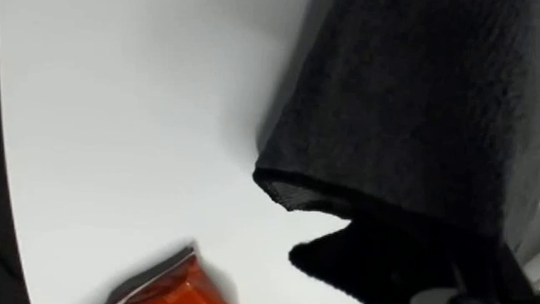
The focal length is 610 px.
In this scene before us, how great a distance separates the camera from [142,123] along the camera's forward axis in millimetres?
329

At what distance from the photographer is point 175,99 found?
0.32 meters

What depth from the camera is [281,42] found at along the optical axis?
0.29 meters

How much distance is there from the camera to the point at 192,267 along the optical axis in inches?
14.25

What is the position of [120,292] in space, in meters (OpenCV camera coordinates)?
(-0.094, 0.090, 0.397)

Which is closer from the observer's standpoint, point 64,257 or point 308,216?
point 308,216

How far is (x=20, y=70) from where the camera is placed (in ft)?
1.06

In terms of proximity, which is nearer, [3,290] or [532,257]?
[532,257]

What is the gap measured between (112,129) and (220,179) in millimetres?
60

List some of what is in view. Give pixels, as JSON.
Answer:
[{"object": "towel", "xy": [443, 76]}]

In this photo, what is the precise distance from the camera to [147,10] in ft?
0.97

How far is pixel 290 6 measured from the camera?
28.5 cm

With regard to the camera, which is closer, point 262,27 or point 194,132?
point 262,27

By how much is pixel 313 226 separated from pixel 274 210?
0.02m

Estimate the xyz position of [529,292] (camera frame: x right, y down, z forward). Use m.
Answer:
(0.057, 0.031, 0.126)

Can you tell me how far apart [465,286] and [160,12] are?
0.21m

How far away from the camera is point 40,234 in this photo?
0.38 m

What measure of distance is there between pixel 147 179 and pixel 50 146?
0.05m
